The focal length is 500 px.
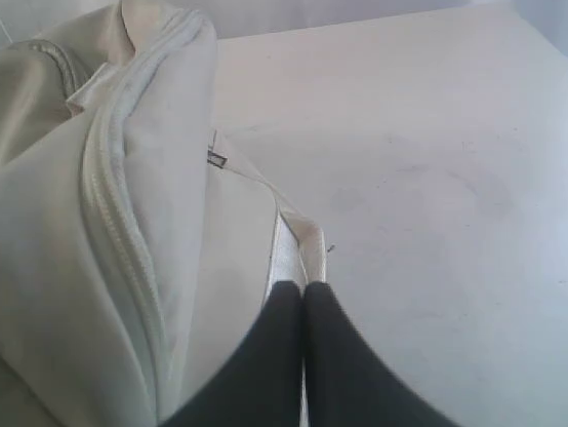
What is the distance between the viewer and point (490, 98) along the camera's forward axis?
481 mm

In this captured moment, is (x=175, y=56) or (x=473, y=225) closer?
(x=175, y=56)

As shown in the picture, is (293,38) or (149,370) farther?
(293,38)

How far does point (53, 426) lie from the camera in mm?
126

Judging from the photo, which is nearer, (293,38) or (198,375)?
(198,375)

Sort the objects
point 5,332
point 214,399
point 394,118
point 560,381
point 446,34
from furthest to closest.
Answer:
1. point 446,34
2. point 394,118
3. point 560,381
4. point 5,332
5. point 214,399

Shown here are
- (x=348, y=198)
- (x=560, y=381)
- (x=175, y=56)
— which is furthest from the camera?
(x=348, y=198)

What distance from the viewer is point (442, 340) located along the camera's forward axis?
0.942ft

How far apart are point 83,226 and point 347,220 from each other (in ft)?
0.883

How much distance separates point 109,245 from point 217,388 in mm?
61

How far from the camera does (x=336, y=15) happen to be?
0.737m

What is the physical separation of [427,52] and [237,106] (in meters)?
0.233

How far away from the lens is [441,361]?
277 mm

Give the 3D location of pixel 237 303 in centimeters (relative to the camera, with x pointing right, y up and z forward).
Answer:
(-2.7, -5.2, 29.9)

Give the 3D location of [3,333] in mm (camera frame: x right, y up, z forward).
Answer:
(-64, -27, 119)

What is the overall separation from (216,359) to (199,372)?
0.43 inches

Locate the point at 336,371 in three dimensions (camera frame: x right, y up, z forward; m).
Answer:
(0.008, -0.024, 0.080)

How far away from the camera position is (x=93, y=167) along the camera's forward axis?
130 mm

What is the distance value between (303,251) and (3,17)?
733mm

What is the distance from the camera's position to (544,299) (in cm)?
29.7

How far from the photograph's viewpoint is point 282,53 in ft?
2.106

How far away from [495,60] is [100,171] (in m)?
0.521

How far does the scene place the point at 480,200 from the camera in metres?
0.370
